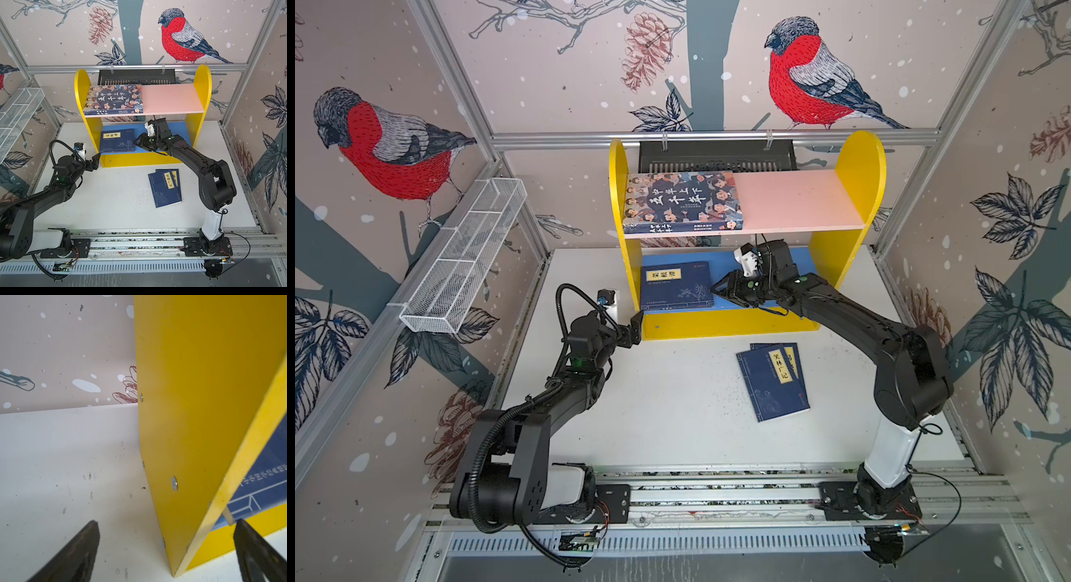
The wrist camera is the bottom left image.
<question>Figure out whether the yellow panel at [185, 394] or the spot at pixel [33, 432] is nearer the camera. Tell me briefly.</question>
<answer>The nearer one is the yellow panel at [185, 394].</answer>
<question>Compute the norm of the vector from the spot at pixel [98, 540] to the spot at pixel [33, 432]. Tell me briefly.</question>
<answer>Somewhere around 36.3 cm.</answer>
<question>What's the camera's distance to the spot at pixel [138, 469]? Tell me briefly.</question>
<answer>The depth is 31.0 cm.</answer>
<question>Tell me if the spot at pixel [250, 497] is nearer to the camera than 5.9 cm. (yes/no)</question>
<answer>No</answer>
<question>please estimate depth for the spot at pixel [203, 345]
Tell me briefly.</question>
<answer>Close to 6.0 cm.</answer>
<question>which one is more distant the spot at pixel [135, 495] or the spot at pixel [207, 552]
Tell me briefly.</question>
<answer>The spot at pixel [135, 495] is further.</answer>
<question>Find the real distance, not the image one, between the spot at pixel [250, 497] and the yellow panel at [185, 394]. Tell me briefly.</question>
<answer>The distance is about 8.8 cm.</answer>
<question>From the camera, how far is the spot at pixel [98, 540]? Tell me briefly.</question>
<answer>Estimated at 10.2 cm.</answer>
